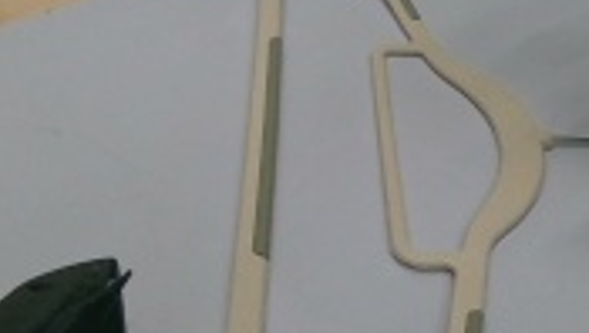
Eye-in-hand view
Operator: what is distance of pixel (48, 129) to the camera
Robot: It's about 13.0 in away.
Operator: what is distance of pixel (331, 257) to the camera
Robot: It's about 10.6 in away.
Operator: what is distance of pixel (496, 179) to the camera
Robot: It's about 11.9 in away.
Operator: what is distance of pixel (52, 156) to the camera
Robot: It's about 12.4 in away.
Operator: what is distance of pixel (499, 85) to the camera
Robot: It's about 14.1 in away.
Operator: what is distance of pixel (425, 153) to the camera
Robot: It's about 12.4 in away.
